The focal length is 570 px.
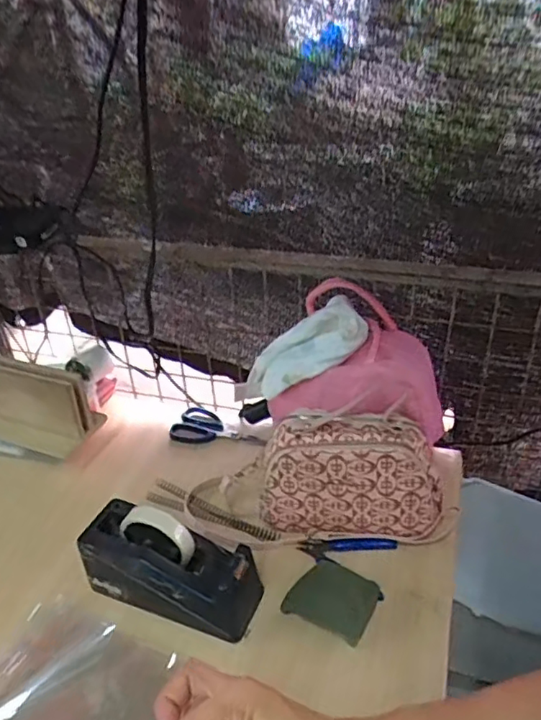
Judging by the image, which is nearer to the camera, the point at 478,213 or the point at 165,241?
the point at 478,213

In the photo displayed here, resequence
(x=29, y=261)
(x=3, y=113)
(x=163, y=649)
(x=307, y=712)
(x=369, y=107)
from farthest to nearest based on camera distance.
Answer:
(x=29, y=261)
(x=3, y=113)
(x=369, y=107)
(x=163, y=649)
(x=307, y=712)

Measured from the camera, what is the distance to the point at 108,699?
58.9cm

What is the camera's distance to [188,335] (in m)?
1.013

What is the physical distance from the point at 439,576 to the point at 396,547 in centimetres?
6.4

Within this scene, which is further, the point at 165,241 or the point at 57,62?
the point at 165,241

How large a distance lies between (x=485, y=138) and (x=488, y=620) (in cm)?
84.4

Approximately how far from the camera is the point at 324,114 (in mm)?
781

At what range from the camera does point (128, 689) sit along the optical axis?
0.598 metres

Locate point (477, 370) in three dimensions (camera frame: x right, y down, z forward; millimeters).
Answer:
(323, 16, 885)

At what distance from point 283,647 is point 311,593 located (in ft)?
0.225

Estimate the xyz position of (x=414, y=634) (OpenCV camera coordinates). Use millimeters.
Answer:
(168, 319, 661)

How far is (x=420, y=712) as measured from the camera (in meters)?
0.357

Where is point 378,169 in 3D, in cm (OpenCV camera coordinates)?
(15.0, -26.4, 78.6)

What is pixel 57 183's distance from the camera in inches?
37.17

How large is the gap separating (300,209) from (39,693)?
677 mm

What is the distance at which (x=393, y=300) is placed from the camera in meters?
0.866

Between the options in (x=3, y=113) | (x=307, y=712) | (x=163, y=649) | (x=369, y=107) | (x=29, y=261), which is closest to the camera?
(x=307, y=712)

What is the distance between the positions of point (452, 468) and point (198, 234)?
553 millimetres

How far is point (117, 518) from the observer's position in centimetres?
70.1

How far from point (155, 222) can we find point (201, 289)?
130 millimetres

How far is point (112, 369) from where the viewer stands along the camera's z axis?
3.665 ft

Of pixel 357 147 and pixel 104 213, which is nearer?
pixel 357 147
